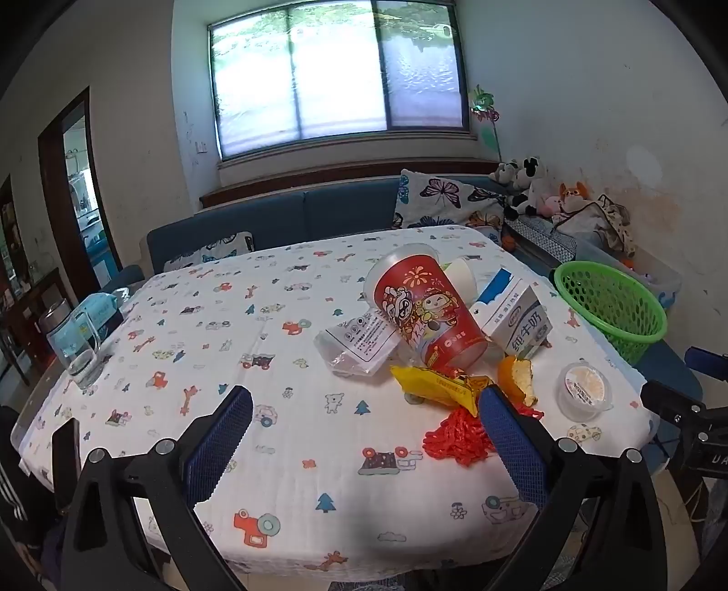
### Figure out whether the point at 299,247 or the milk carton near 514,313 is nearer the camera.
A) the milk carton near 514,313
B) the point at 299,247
A)

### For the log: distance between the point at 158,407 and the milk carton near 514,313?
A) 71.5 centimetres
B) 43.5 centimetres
B)

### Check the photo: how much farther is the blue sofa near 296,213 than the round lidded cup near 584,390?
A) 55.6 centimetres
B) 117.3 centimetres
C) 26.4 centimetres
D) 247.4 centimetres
B)

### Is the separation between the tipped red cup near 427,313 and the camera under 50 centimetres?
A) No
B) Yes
B)

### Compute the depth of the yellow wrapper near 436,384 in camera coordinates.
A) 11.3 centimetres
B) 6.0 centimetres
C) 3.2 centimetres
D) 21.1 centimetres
D)

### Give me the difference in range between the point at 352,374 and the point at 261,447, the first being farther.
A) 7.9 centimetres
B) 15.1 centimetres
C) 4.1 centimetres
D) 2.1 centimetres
A)

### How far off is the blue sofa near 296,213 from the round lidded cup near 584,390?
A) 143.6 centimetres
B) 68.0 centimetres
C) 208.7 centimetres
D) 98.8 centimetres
A)

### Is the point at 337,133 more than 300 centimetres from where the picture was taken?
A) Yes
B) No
B)

